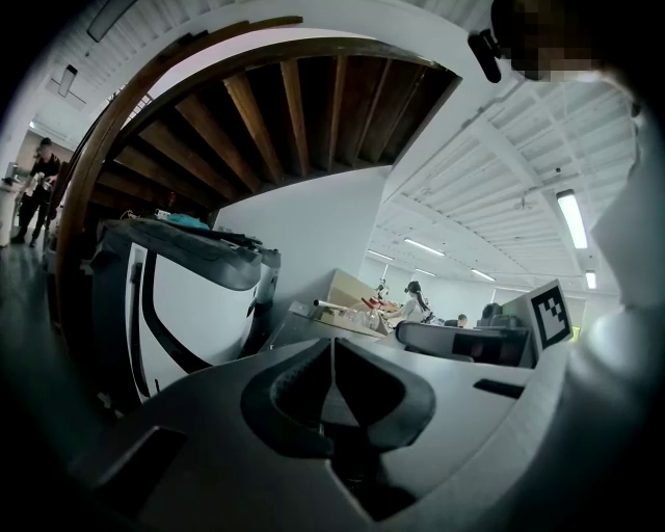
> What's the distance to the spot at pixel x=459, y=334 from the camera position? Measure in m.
0.12 meters.
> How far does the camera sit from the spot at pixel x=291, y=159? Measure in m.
1.26 meters.
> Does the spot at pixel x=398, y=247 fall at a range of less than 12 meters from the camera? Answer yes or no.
Yes.
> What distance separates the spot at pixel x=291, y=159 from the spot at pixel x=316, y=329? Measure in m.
1.40 meters.
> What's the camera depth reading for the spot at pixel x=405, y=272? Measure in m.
5.43 meters.
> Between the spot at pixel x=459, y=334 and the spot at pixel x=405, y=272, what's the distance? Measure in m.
5.93 meters.
